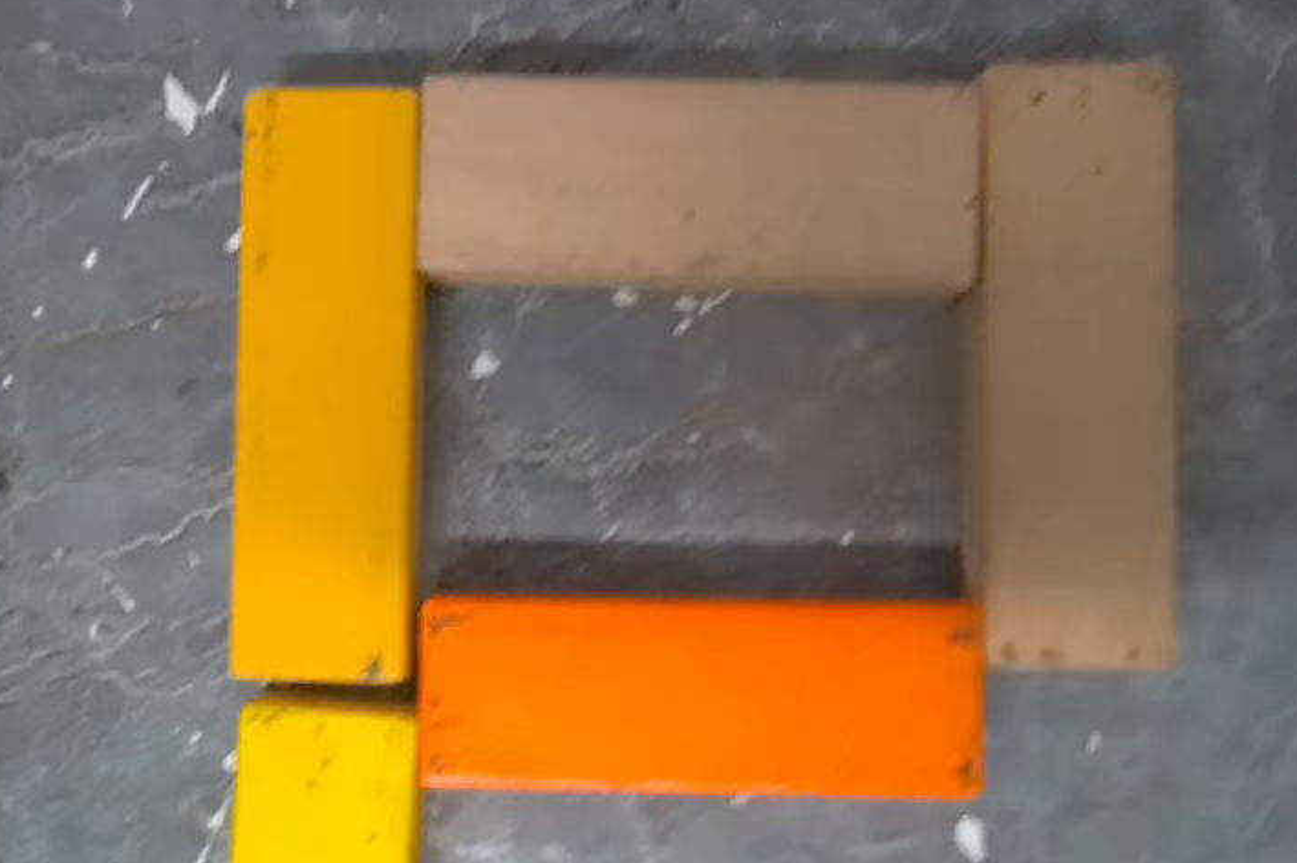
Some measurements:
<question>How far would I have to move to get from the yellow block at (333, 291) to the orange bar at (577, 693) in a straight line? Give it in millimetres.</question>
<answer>73 mm</answer>
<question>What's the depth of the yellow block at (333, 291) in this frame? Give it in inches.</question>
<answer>7.9 in</answer>
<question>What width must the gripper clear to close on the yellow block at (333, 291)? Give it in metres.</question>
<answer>0.030 m</answer>
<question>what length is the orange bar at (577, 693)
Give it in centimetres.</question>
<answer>9.0 cm</answer>
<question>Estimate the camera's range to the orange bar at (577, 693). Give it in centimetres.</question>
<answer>20.1 cm</answer>
